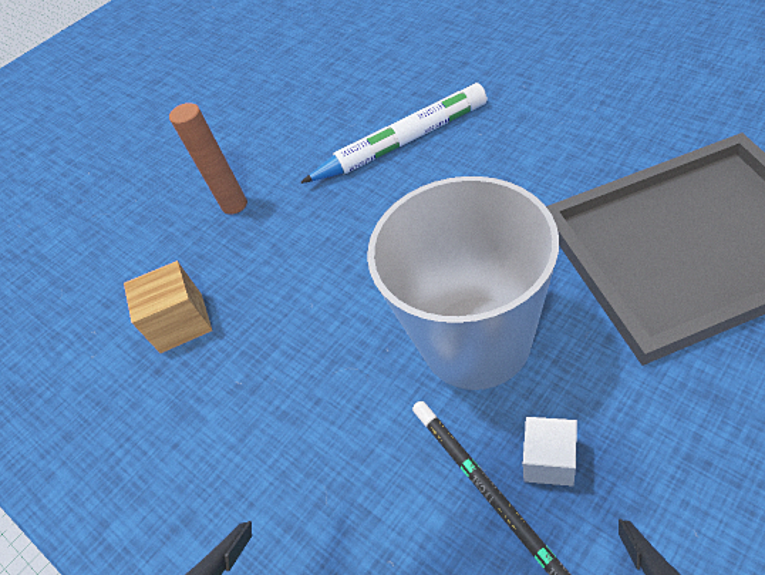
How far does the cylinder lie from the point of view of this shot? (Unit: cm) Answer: 38.6
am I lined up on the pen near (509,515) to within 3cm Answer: No
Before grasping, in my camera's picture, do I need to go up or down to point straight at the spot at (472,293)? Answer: up
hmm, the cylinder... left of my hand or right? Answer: left
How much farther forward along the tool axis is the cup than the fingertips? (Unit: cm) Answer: 17.7
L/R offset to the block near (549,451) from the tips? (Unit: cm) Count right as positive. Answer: 4.7
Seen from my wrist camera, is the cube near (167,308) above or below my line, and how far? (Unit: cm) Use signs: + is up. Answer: 3.8
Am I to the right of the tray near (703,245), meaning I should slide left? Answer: No
